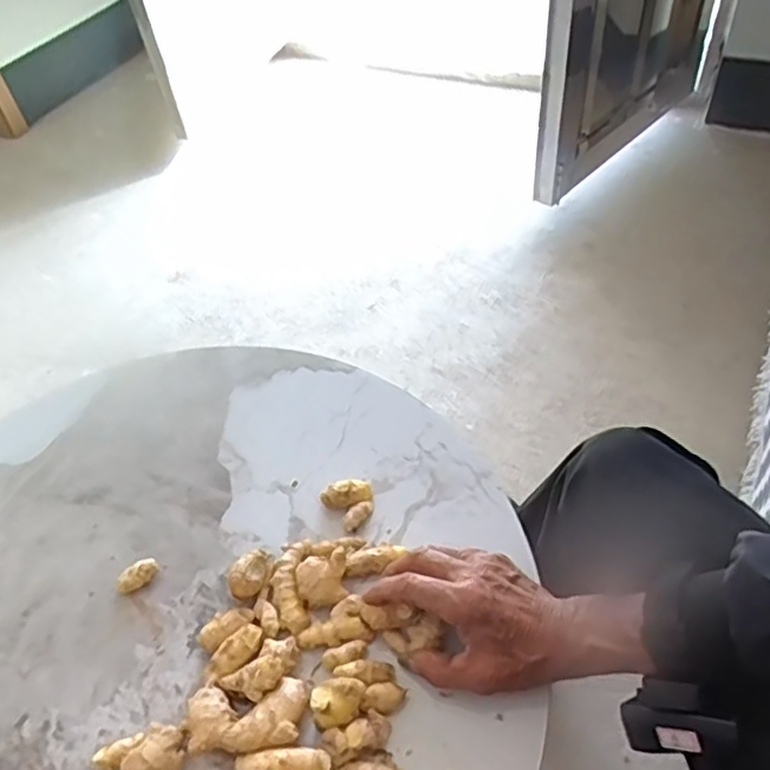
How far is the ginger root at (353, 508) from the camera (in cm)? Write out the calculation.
Edge pixels: (348, 478), (348, 534)
Physical span ≈ 4.7 cm
Span in the image = 534 − 478 = 56 px
Focal length ≈ 680 px
Distance = focal length × physical span / span in the image = 680 × 4.7 / 56 = 57.1 cm
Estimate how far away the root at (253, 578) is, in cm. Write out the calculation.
Edge pixels: (267, 551), (233, 597)
Physical span ≈ 4.5 cm
Span in the image = √((267 − 233)² + (597 − 551)²) = 57 px
Distance = focal length × physical span / span in the image = 680 × 4.5 / 57 = 53.7 cm
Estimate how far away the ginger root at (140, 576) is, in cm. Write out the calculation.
Edge pixels: (117, 590), (158, 563)
Physical span ≈ 3.9 cm
Span in the image = √((158 − 117)² + (590 − 563)²) = 49 px
Distance = focal length × physical span / span in the image = 680 × 3.9 / 49 = 54.1 cm
